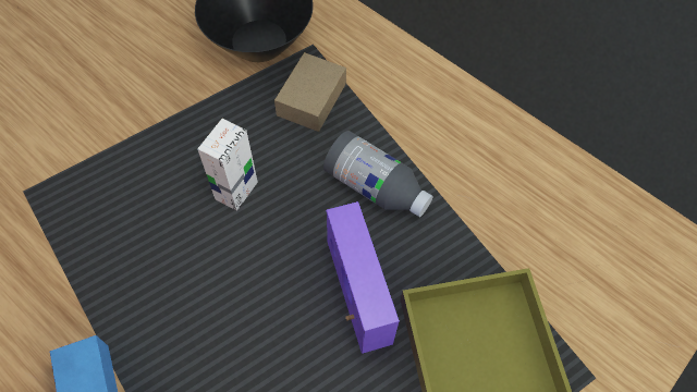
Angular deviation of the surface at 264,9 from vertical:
34 degrees
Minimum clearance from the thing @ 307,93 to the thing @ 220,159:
0.099m
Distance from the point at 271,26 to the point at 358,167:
0.301m
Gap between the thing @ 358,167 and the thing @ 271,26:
0.147m
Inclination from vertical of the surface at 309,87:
90 degrees
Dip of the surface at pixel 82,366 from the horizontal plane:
0 degrees
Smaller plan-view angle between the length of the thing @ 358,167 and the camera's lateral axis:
36 degrees
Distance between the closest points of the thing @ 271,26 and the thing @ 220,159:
0.139m
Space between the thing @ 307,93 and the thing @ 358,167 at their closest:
0.049m
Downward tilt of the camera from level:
62 degrees
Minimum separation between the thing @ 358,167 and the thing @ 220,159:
0.084m
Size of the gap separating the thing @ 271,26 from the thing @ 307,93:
0.019m
